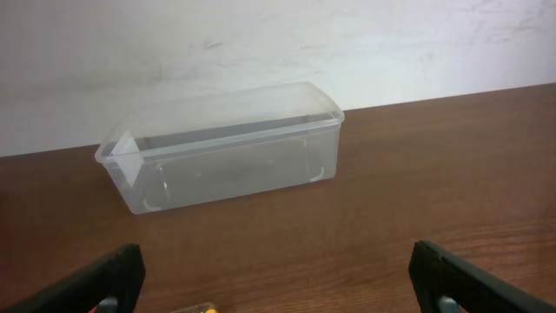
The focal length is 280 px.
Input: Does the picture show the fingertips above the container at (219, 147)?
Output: no
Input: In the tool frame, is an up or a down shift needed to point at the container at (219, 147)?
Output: down
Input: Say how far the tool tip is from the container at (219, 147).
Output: approximately 10.2 inches
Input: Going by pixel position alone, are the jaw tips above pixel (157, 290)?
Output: yes
